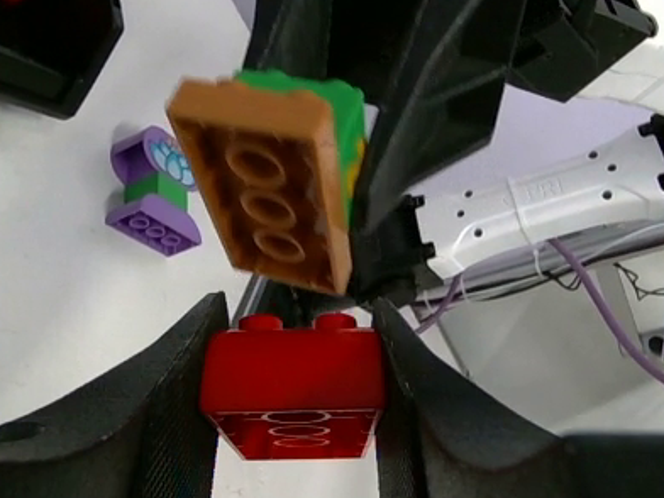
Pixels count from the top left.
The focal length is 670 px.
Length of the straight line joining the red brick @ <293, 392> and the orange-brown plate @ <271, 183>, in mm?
40 mm
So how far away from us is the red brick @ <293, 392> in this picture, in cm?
11.8 cm
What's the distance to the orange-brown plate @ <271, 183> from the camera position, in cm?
12.9 cm
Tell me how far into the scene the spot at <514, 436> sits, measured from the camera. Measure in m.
0.076 m
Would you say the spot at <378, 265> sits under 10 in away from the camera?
no
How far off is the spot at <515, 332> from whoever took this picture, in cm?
110.7 cm
